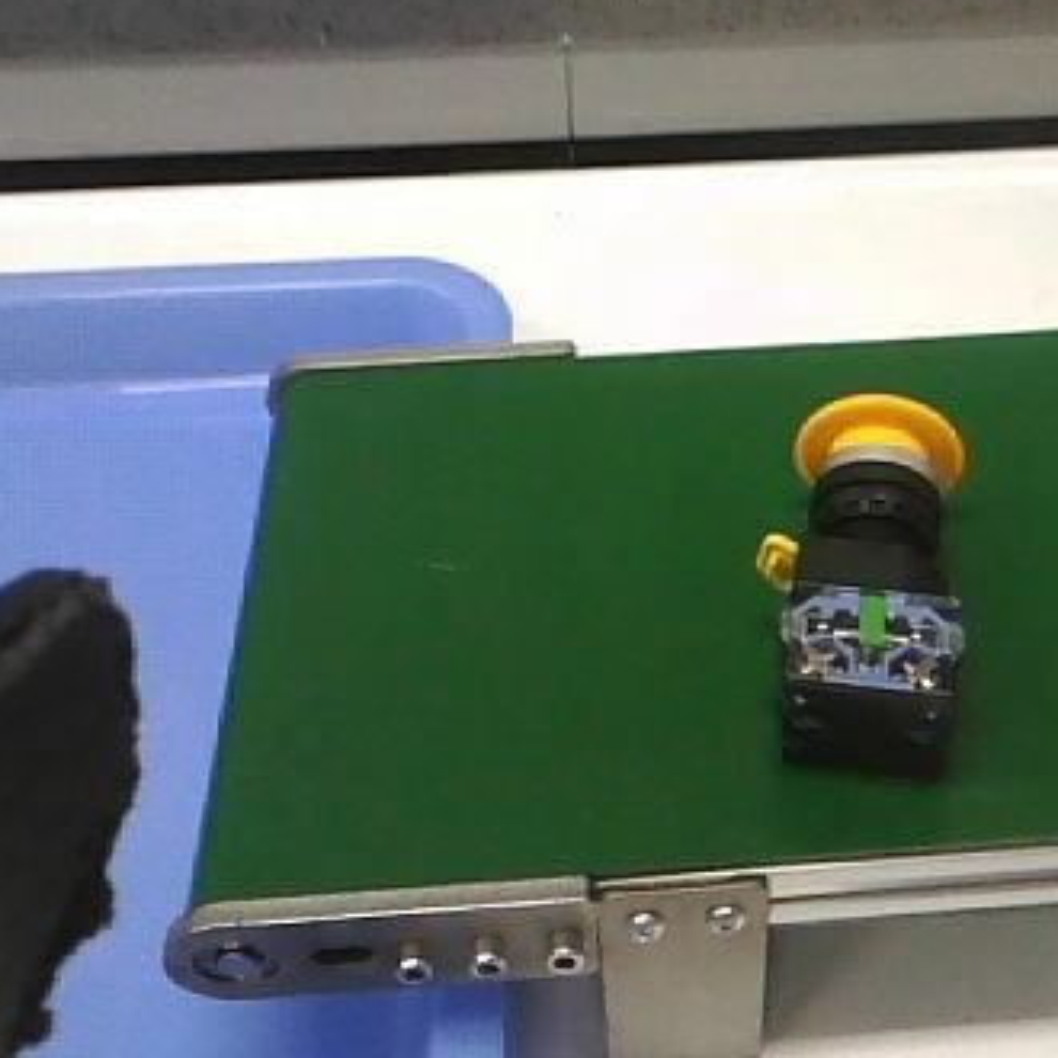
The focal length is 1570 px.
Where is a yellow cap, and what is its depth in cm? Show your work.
Location: (873, 415)
Opposite edges: (800, 433), (963, 445)
Span in pixels = √((963 − 800)² + (445 − 433)²) = 163 px
Real span ≈ 3.7 cm
Depth = focal length × real span ÷ span in pixels = 1570 × 3.7 ÷ 163 = 35.6 cm
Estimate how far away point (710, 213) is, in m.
0.576
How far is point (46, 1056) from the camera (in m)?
0.344
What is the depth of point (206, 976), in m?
0.304
